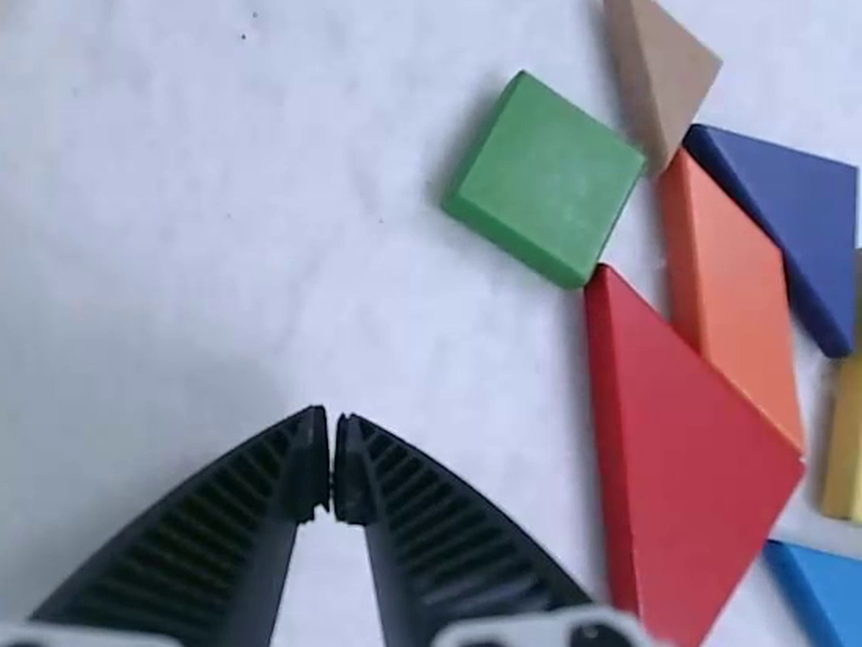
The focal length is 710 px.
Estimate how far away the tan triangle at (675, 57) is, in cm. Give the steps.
Actual size ~ 2.2 cm
Endpoints: (618, 79), (707, 46)
Apparent size = sqrt((707 - 618)**2 + (79 - 46)**2) = 95 px
Distance = focal length * actual size / apparent size = 710 * 2.2 / 95 = 16.4 cm
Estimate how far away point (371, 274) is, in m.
0.14
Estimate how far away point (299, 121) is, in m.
0.14
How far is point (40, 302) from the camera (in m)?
0.13
